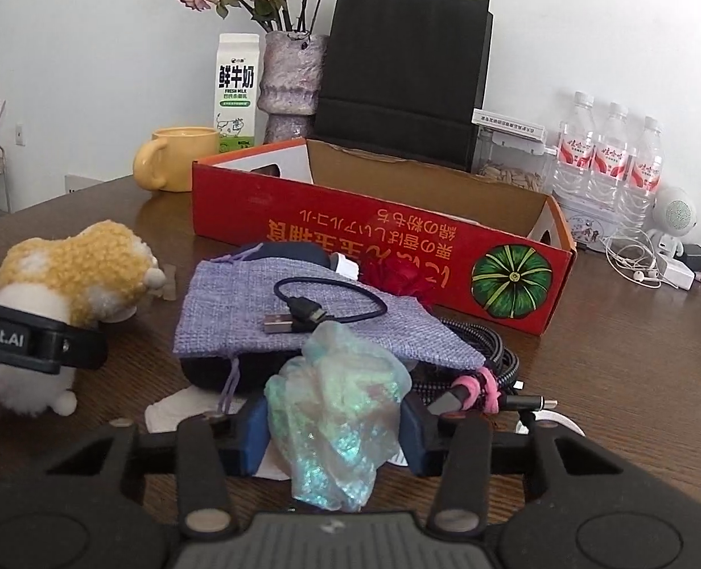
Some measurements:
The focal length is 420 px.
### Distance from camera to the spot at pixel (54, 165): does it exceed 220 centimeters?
no

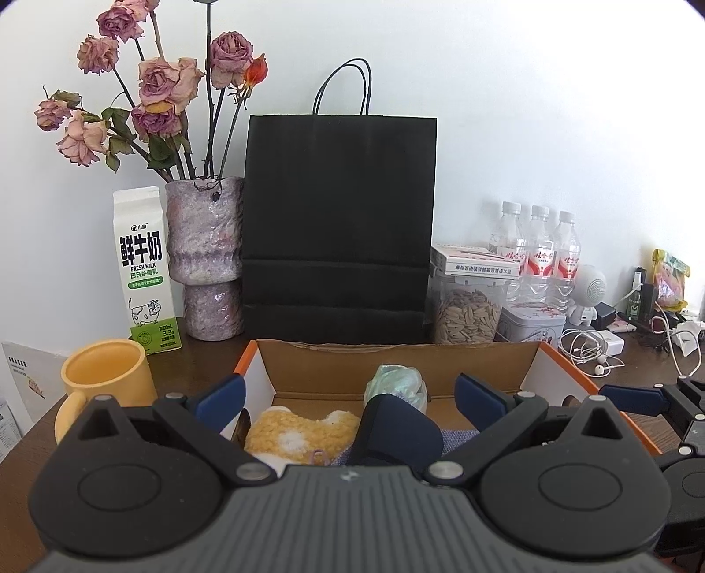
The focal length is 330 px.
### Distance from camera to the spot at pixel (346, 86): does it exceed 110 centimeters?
no

